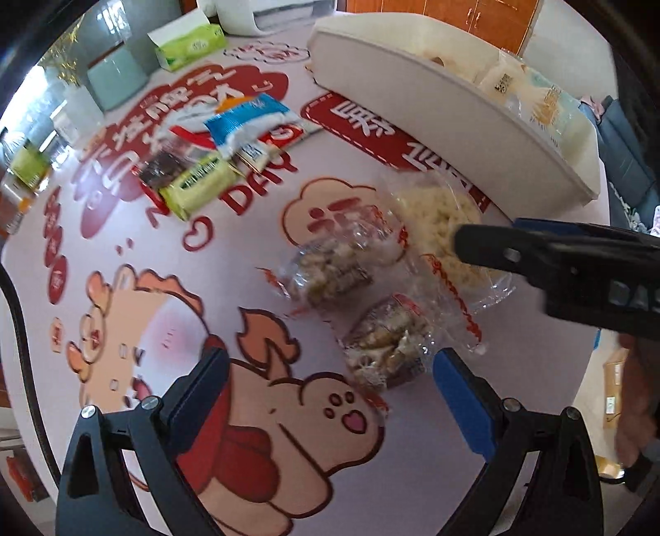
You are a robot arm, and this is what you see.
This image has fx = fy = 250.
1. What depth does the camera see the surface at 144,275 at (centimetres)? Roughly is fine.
16 centimetres.
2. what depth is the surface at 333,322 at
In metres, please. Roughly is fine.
0.15 metres.
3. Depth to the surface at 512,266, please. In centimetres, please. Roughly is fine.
The camera is 8 centimetres from the surface at 512,266.
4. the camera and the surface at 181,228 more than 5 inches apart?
Yes.
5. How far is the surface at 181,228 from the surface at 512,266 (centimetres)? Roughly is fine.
It's about 22 centimetres.
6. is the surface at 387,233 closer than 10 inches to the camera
Yes.
